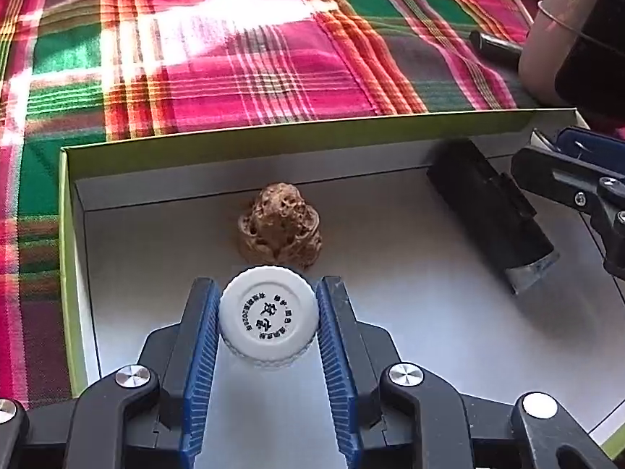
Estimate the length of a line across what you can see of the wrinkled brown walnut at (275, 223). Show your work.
Actual size: about 2.5 cm
Edges: (239, 218), (318, 229)
Size in pixels = sqrt((318 - 239)^2 + (229 - 218)^2) = 80 px
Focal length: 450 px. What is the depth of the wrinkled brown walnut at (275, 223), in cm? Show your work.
Distance = focal length * actual size / size in pixels = 450 * 2.5 / 80 = 14.1 cm
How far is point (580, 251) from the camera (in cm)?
18.2
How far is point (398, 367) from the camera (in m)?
0.078
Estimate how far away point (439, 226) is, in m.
0.175
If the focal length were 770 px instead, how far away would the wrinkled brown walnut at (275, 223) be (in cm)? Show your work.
Distance = focal length * actual size / size in pixels = 770 * 2.5 / 80 = 24.1 cm
